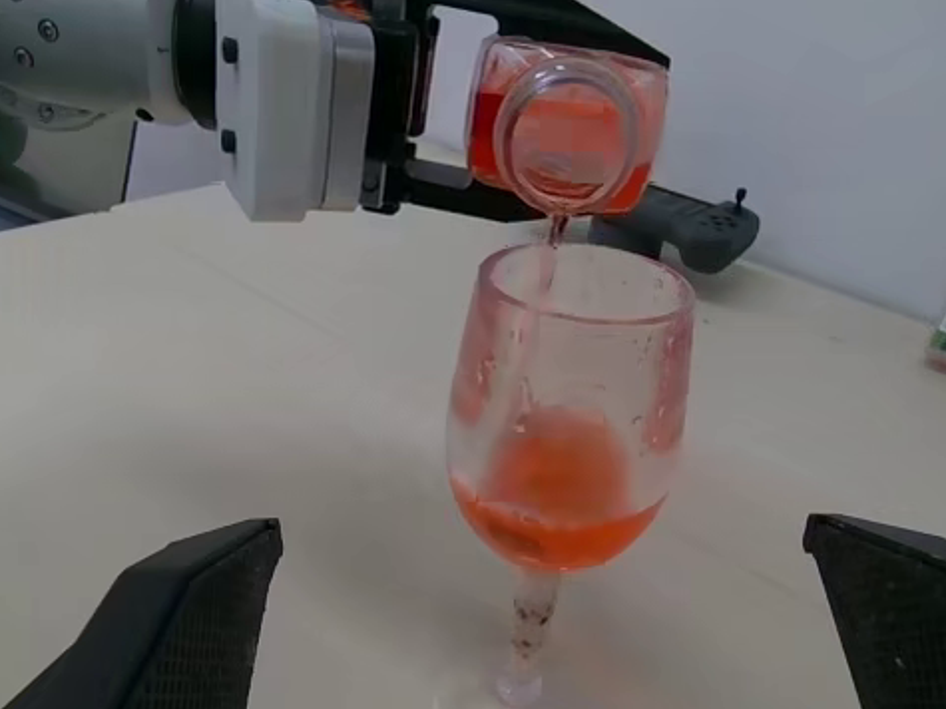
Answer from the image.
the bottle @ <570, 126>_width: 5.5 cm
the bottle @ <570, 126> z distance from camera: 21.6 cm
